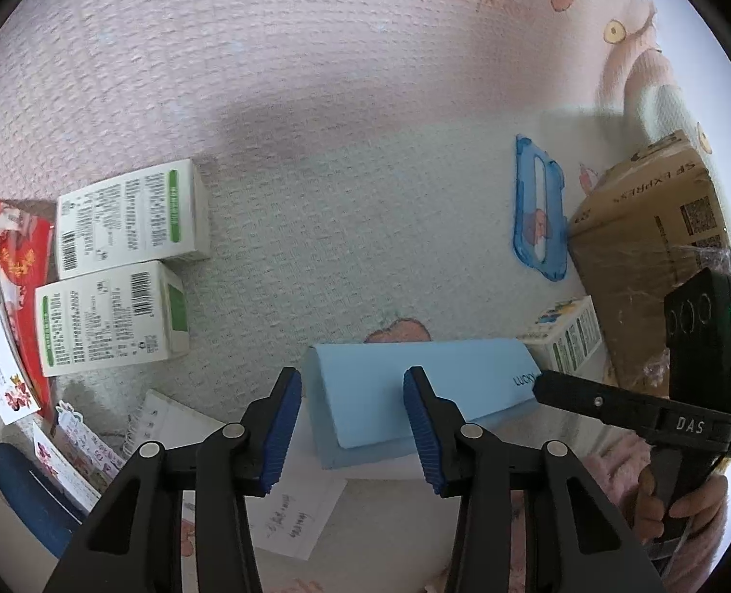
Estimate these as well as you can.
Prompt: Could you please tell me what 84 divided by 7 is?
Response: 84 divided by 7 is 12.

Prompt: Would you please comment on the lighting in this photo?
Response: Soft, fairly even, slightly muted

Prompt: Guess how far the point at x=291, y=518 is from the lens. A rough figure will do.
Response: about 0.14 meters

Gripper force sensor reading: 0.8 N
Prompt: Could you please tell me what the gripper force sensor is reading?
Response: The gripper force sensor is reading 0.8 N.

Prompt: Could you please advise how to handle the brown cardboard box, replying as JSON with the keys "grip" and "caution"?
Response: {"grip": "hold it gently by two opposite sides", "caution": "avoid squeezing hard, as cardboard can crush"}

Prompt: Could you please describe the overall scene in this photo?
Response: A black gripper reaches over a pale patterned cloth, with a light blue, box-like object near its jaws. Two white and green boxes lie on the left among assorted papers and packets, and a brown cardboard box stands on the right. Part of a hand is visible at the lower right edge.

